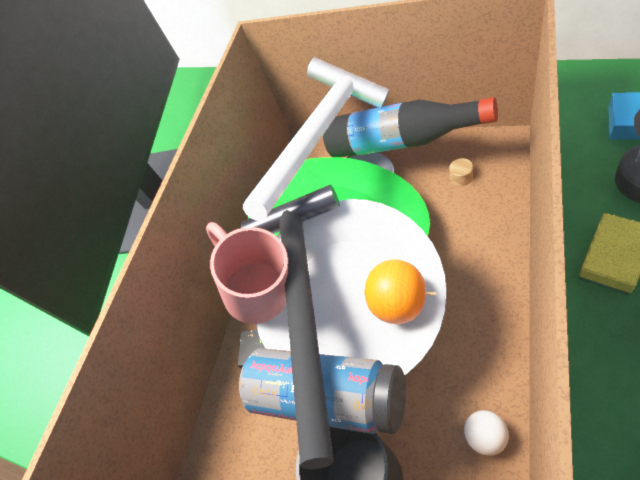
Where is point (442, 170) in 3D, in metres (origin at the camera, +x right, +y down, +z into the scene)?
(0.182, -0.103, 0.704)

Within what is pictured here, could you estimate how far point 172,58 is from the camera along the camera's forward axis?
0.90 metres

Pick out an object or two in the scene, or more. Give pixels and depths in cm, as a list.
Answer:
- mug [249,272]: 52.3 cm
- bottle [403,125]: 61.7 cm

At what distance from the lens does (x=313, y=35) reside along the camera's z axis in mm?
652

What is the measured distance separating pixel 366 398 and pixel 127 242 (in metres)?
0.56

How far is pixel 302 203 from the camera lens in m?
0.51

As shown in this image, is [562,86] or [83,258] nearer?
[83,258]

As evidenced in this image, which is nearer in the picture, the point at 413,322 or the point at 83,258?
the point at 413,322

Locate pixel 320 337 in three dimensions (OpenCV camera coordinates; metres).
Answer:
(0.001, 0.104, 0.505)

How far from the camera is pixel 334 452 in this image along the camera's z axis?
524mm

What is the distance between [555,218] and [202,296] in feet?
1.36

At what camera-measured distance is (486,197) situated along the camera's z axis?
65.9cm

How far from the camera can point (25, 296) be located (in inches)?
20.99

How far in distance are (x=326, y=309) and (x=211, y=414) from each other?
8.78 inches

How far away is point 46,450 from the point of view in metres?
0.40

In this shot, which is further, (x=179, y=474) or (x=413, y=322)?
(x=179, y=474)

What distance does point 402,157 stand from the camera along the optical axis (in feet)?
2.42

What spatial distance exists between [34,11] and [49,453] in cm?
51.6
